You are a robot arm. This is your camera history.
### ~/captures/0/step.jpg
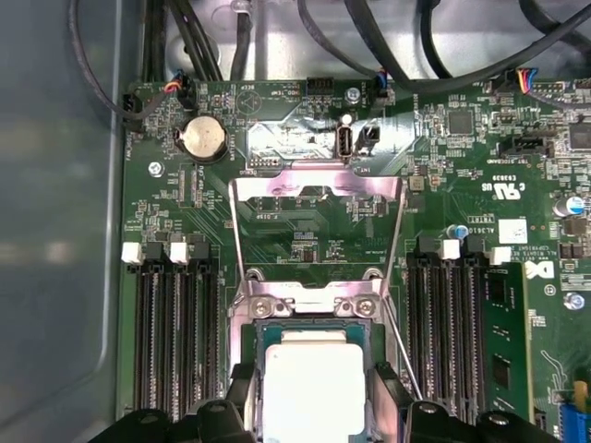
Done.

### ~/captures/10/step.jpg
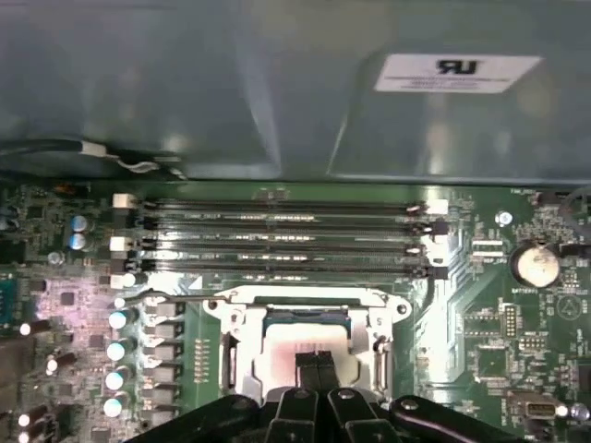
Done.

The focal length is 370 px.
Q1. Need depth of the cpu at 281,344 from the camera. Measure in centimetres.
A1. 17.4 cm

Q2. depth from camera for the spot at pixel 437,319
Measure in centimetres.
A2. 18.2 cm

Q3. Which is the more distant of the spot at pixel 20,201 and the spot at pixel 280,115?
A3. the spot at pixel 20,201

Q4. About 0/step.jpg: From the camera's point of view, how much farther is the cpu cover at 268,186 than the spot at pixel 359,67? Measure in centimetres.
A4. 2.6 cm

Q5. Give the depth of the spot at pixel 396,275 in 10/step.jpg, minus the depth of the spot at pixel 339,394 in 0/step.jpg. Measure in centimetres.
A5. 3.1 cm

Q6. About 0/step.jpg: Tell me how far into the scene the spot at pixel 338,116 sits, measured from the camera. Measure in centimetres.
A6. 17.7 cm

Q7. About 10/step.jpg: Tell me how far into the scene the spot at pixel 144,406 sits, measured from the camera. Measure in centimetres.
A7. 17.9 cm

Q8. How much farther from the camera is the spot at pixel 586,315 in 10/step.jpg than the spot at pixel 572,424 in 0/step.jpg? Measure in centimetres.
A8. 2.5 cm

